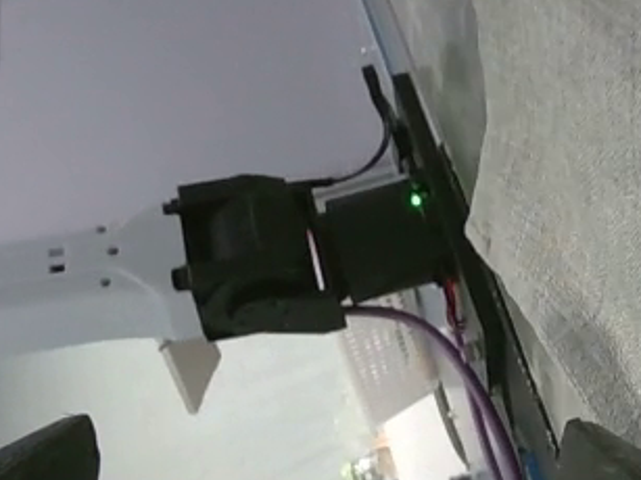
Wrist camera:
the surface at (462, 339) z distance from camera: 47.2 cm
the surface at (143, 115) depth (from camera): 73.8 cm
the surface at (186, 26) depth estimate: 68.7 cm
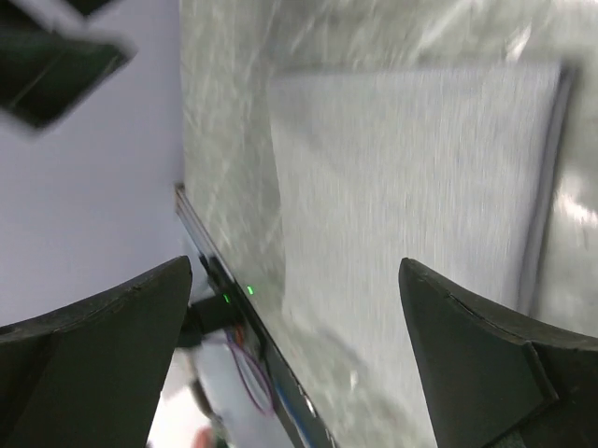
the surface at (284, 60) z distance from camera: 33.5 cm
the surface at (354, 20) depth (from camera): 25.3 cm
the surface at (431, 261) depth estimate: 24.1 cm
